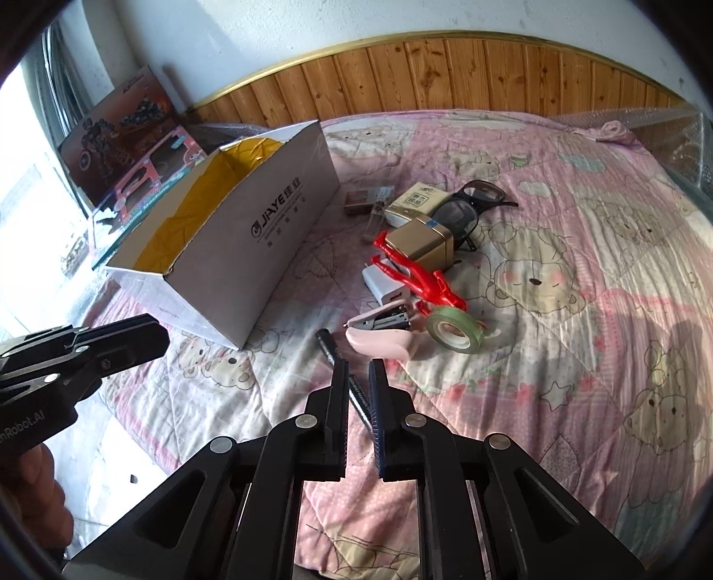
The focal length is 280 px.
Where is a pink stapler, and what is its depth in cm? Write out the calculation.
Position in the image: (377, 333)
Opposite edges: (346, 330), (409, 330)
Size in pixels = 409 - 346 = 63 px
Actual size: about 5.4 cm
Depth = focal length * actual size / size in pixels = 280 * 5.4 / 63 = 24.0 cm
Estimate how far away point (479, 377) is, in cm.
19.6
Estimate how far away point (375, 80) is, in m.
0.528
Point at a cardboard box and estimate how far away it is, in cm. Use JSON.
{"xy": [214, 292], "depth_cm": 23.2}
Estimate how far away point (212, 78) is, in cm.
58.8
